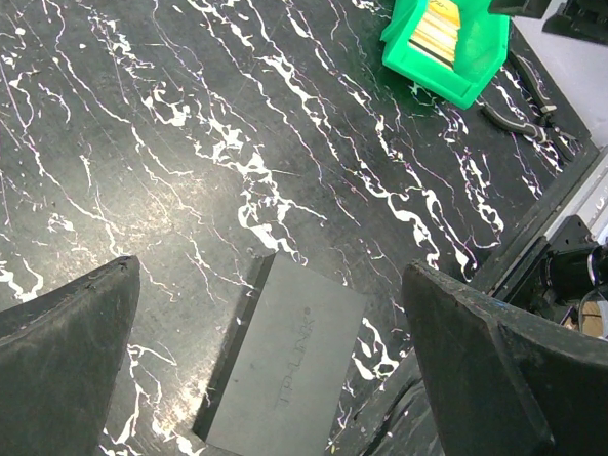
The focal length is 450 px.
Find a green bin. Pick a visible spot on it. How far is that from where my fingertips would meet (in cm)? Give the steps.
Where the fingertips would meet: pixel (268, 267), depth ≈ 14.9 cm
Green bin: pixel (481, 25), depth ≈ 53.7 cm
Ahead = object depth - fingertip depth = 53.7 - 14.9 = 38.8 cm
Right of the fingertips ≈ 25.3 cm
Down from the fingertips ≈ -24.9 cm
Total distance = √(ahead² + right² + down²) = √(38.8² + 25.3² + (-24.9)²) = 52.6 cm
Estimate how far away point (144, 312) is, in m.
0.354
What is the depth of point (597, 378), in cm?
6.0
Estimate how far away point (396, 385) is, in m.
0.429
